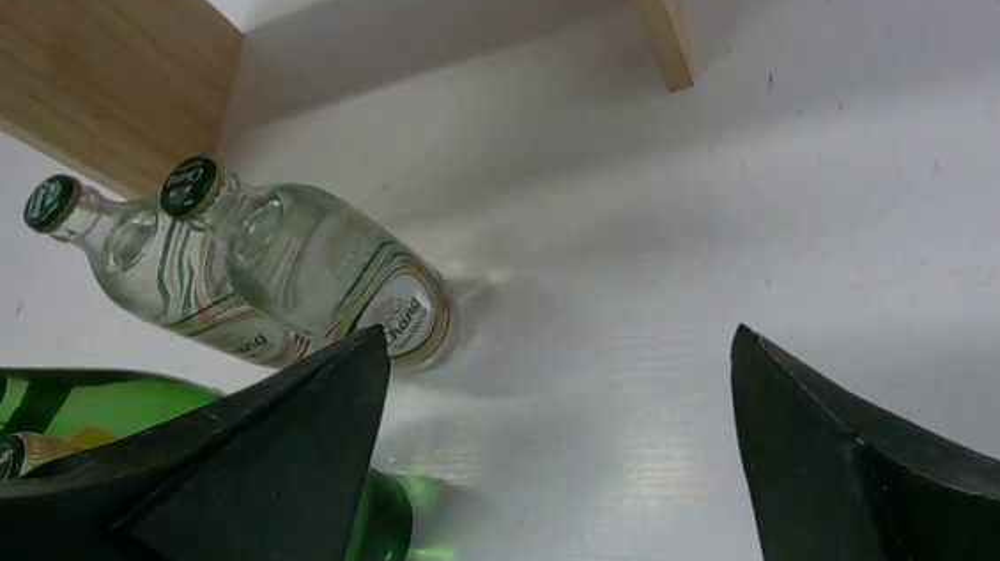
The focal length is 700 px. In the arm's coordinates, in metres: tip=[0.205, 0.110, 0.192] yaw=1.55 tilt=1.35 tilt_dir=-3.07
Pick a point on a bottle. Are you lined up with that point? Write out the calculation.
Bottle: at (308, 261)
Going straight down, the gripper lands at: (731, 478)
Error right in the image ≈ -0.149 m
Error up in the image ≈ 0.079 m
Image right, in the arm's axes = (cos(yaw), sin(yaw)) = (cos(1.55), sin(1.55)) = (0.021, 1.000)
Image up, in the arm's axes = (-sin(yaw), cos(yaw)) = (-1.000, 0.021)
Move = error right × image right + error up × image up = -0.149 × (0.021, 1.000) + 0.079 × (-1.000, 0.021) = (-0.082, -0.147) m
New position = tip + move = (0.205, 0.110) + (-0.082, -0.147) = (0.123, -0.037) m
Length of the move = √((-0.082)² + (-0.147)²) = 0.168 m
Lined up (within 0.02 m)? 0.168 ≥ 0.02, so no
